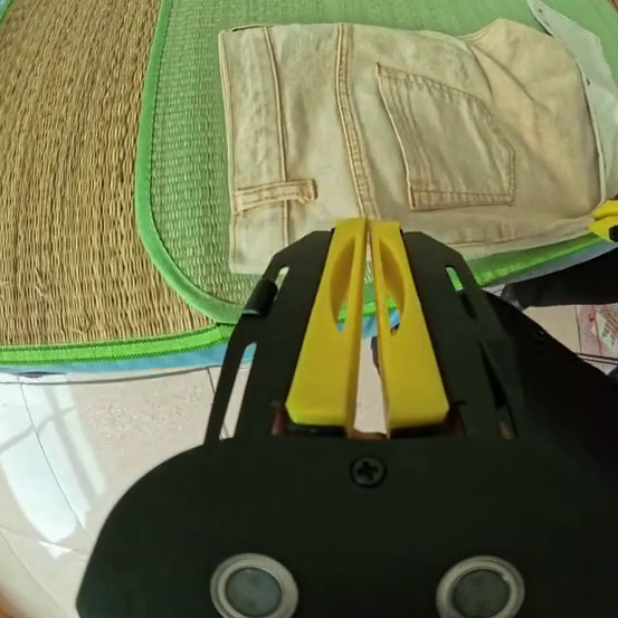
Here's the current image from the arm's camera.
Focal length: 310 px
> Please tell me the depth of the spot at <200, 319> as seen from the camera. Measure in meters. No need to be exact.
Roughly 0.39 m.
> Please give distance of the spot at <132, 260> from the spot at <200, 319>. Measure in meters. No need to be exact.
Approximately 0.12 m.
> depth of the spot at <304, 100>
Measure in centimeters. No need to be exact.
36 cm or so.
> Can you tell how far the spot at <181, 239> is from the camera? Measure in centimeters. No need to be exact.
It's 39 cm away.
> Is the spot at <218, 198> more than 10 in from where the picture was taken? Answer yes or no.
yes
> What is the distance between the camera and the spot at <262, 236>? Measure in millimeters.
Close to 370 mm.
